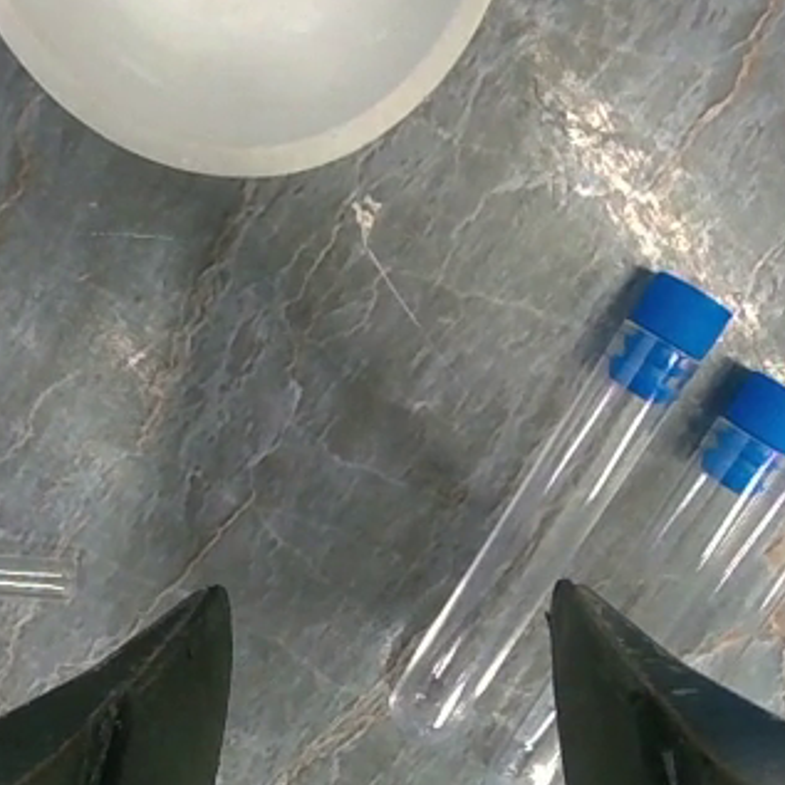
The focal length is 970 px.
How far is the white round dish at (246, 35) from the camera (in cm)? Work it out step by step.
True size ≈ 5.5 cm
Opposite edges: (1, 34), (471, 34)
Size in pixels = 471 − 1 = 470 px
Distance = focal length × true size / size in pixels = 970 × 5.5 / 470 = 11.4 cm
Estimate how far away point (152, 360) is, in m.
0.147
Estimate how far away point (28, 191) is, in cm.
13.9
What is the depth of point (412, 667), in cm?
16.6
